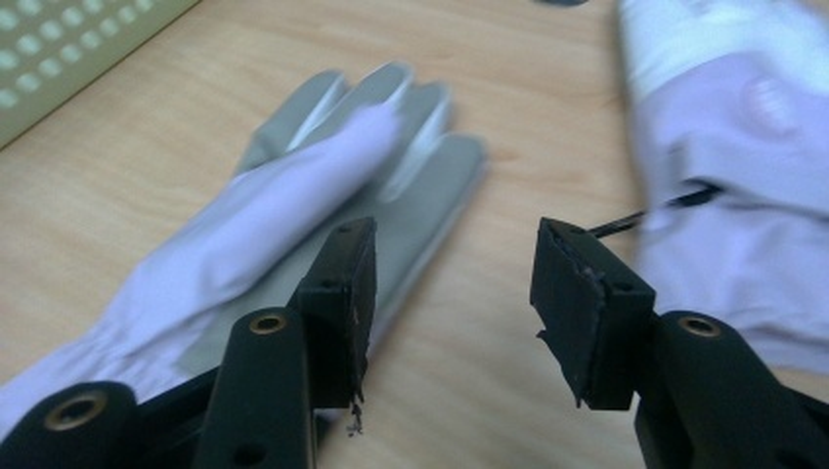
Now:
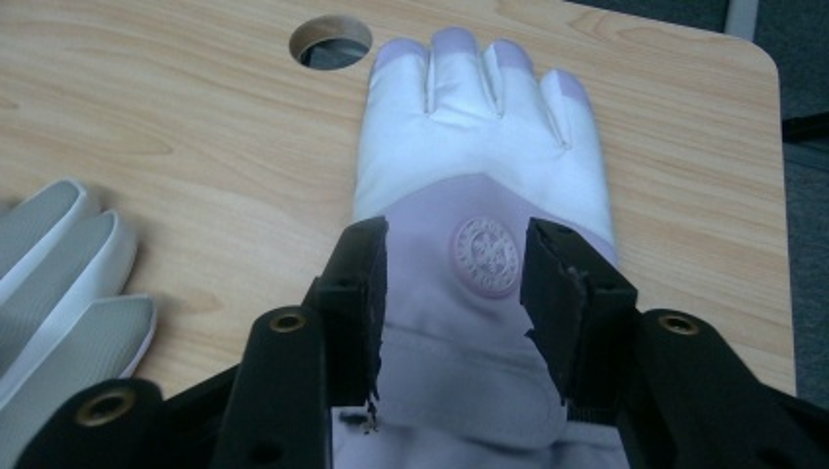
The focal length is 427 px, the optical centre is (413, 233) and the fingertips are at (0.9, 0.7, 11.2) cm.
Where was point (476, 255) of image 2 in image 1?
[763, 104]
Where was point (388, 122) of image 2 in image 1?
[659, 23]
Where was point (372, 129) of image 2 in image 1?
[643, 31]
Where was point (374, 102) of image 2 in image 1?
[636, 15]
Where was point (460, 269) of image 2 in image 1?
[752, 113]
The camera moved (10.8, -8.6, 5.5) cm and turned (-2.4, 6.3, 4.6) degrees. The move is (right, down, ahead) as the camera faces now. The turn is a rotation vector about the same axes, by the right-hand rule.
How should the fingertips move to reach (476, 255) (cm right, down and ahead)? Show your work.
Same point in image 1: (763, 104)
Lens distortion: small
Corrected for the turn = (763, 104) rotated by (2.4, -6.3, -4.6) degrees = (684, 71)
Parallax in x = 684 − 476 = 208 px
Pixels from centre = 684 − 413 = 271 px
Depth = (focal length × move right − pixels from centre × move ahead) ÷ parallax = (427 × 10.8 − 271 × 5.5) ÷ 208 = (4611.6 − 1490.5) ÷ 208 = 3121.1 ÷ 208 = 15.0 cm
Right of the camera = (x − centre x) × depth ÷ focal length = (476 − 413) × 15.0 ÷ 427 = 2.2 cm
Down from the camera = (y − centre y) × depth ÷ focal length = (255 − 233) × 15.0 ÷ 427 = 0.8 cm
From the fingertips = (right, down, depth) − fingertips = (2.2, 0.8, 15.0) − (0.9, 0.7, 11.2) = (1.3, 0.1, 3.8) cm
Would closing now pinch that exact spot? no
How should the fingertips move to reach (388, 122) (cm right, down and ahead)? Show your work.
Same point in image 1: (659, 23)
Lens distortion: small
Corrected for the turn = (659, 23) rotated by (2.4, -6.3, -4.6) degrees = (587, -5)
Parallax in x = 587 − 388 = 199 px
Pixels from centre = 587 − 413 = 174 px
Depth = (focal length × move right − pixels from centre × move ahead) ÷ parallax = (427 × 10.8 − 174 × 5.5) ÷ 199 = (4611.6 − 957) ÷ 199 = 3654.6 ÷ 199 = 18.4 cm
Right of the camera = (x − centre x) × depth ÷ focal length = (388 − 413) × 18.4 ÷ 427 = -1.1 cm
Down from the camera = (y − centre y) × depth ÷ focal length = (122 − 233) × 18.4 ÷ 427 = -4.8 cm
From the fingertips = (right, down, depth) − fingertips = (-1.1, -4.8, 18.4) − (0.9, 0.7, 11.2) = (-2.0, -5.5, 7.2) cm
Would closing now pinch that exact spot? no
